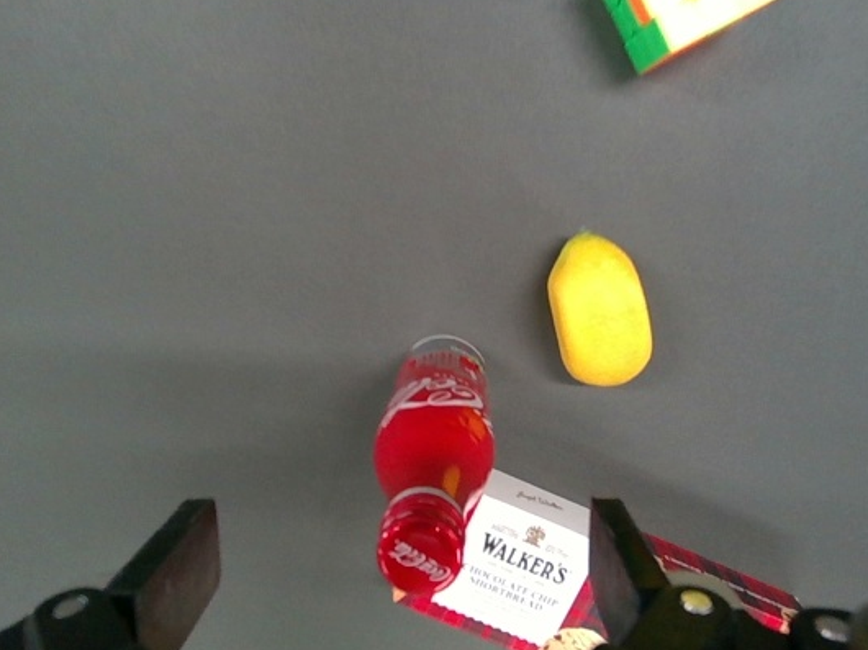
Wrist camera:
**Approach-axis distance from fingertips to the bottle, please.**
88mm

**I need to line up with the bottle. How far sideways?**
right: 8mm

